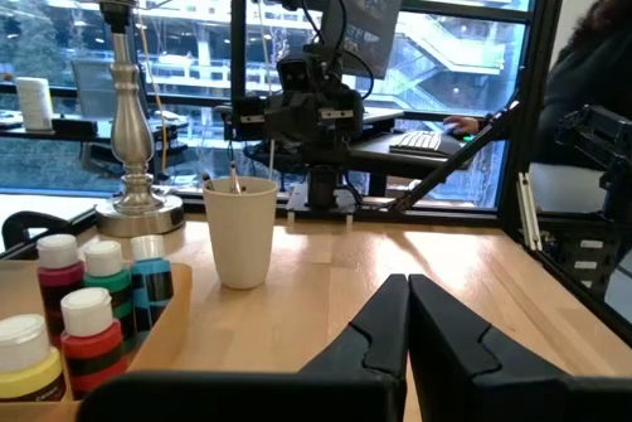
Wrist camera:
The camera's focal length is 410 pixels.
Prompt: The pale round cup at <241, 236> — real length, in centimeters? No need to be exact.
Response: 14 cm

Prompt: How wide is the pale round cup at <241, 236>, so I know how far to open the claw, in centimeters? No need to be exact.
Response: 7 cm

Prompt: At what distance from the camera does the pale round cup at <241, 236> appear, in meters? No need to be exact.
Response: 0.46 m

